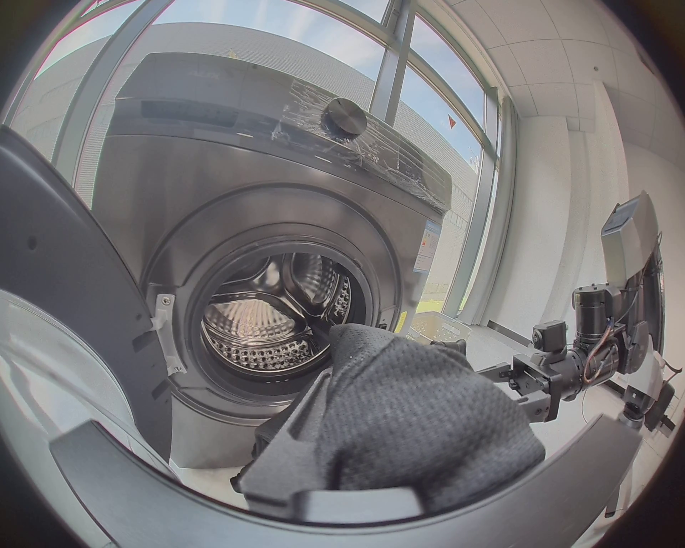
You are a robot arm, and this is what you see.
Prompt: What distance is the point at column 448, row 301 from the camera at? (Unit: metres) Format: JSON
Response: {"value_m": 1.831}

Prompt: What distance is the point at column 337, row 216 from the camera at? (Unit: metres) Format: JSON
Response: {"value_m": 0.258}

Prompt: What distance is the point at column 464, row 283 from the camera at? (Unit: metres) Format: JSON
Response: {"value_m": 1.734}

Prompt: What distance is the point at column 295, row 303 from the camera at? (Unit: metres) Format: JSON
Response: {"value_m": 0.587}

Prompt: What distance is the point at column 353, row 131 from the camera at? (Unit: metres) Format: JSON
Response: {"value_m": 0.200}

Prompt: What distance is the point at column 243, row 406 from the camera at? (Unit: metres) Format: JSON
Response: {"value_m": 0.268}

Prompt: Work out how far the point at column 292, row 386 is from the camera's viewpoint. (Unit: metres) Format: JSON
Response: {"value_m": 0.343}

